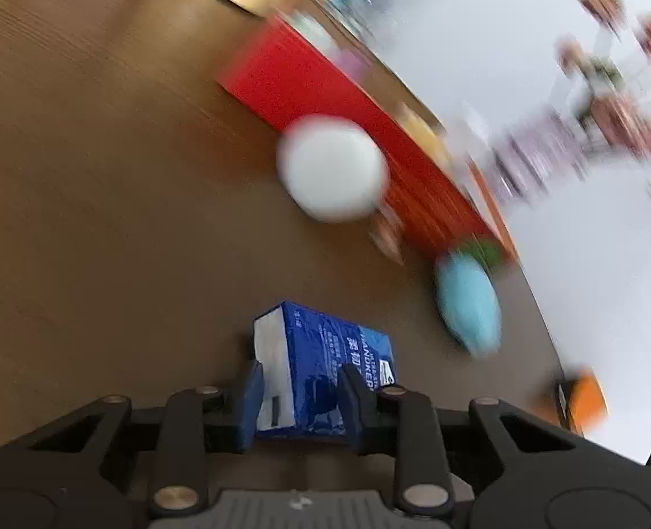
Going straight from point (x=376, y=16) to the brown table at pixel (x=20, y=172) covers 242.6 cm.
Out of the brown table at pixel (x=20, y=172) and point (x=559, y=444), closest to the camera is point (x=559, y=444).
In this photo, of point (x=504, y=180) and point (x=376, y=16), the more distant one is point (x=376, y=16).
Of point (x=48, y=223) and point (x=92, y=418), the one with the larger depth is point (x=48, y=223).
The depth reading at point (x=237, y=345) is 17.8 cm.
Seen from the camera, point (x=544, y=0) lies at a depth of 117.5 cm.
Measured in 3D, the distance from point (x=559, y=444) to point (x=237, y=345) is 13.6 cm.
